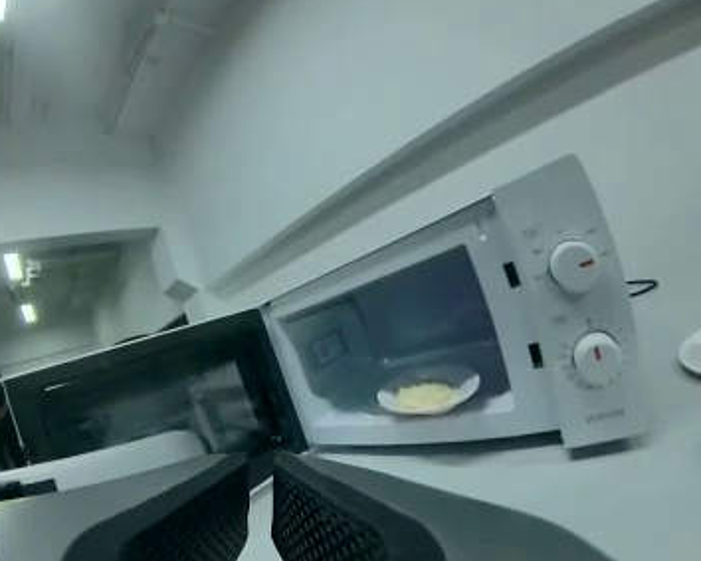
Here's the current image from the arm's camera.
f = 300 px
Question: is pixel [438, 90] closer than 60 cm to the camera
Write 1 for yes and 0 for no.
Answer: 0

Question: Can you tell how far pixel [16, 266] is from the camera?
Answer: That's 221.0 cm.

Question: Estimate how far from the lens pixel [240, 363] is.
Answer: Somewhere near 39.1 cm.

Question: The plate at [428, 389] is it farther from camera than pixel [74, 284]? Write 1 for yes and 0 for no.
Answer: 0

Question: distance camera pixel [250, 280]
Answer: Roughly 211.6 cm.

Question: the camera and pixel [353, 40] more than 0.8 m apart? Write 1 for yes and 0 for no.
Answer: 1

